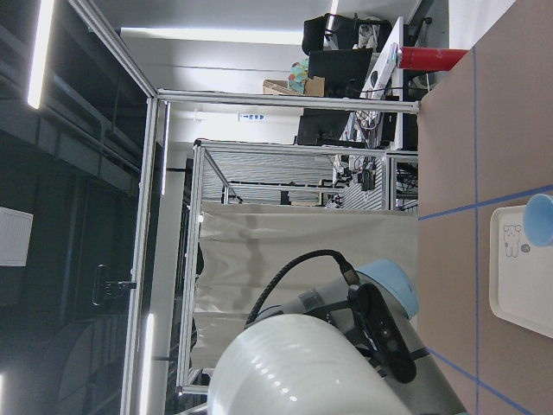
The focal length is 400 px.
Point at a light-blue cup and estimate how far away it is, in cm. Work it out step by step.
Location: (538, 212)
Edge pixels: (537, 194), (537, 245)
Apparent size = 245 - 194 = 51 px
Physical size ≈ 7.5 cm
Distance = focal length × physical size / apparent size = 400 × 7.5 / 51 = 58.8 cm
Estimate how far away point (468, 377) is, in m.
0.940
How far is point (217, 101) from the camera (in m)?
1.391
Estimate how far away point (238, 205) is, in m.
1.939
